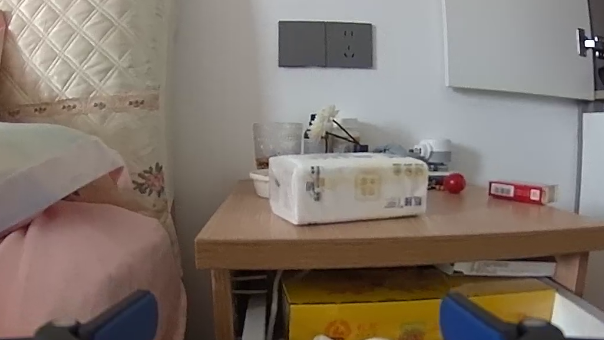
The grey switch-and-socket plate at (x=305, y=45) sits 0.73 m from the camera.
The longest visible dimension of the grey switch-and-socket plate at (x=305, y=45) is 0.17 m.
